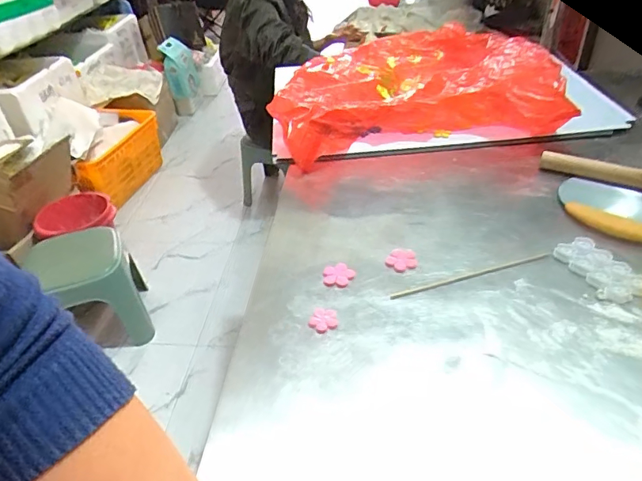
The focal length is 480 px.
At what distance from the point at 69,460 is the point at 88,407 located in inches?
0.88

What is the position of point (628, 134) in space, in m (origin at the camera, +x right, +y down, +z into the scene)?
(0.481, -0.166, 0.755)

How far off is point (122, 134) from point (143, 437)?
221.3 cm

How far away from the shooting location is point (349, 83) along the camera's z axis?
2.616 ft

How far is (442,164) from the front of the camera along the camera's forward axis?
0.739 m

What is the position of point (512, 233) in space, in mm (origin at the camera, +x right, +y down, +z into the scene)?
(229, -8, 579)

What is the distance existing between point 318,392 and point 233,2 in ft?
6.103

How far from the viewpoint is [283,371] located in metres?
0.440

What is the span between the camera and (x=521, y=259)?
0.538 m

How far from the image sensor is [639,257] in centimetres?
51.5

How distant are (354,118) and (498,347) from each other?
46.3 centimetres

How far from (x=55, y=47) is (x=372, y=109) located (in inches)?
91.93

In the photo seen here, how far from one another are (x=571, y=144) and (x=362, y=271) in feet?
1.475

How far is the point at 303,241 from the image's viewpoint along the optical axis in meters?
0.606

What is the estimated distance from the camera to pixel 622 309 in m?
0.464

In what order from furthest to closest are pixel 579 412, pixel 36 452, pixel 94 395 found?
pixel 579 412 > pixel 94 395 > pixel 36 452

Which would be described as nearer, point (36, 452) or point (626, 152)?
point (36, 452)

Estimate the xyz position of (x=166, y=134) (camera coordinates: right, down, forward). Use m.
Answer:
(-0.876, -0.604, 2.745)

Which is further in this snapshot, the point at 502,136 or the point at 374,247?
the point at 502,136

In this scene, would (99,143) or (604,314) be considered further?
(99,143)

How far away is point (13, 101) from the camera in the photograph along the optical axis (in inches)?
80.51

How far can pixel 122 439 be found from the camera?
22.3cm

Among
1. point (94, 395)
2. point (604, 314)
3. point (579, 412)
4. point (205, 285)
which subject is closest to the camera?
point (94, 395)
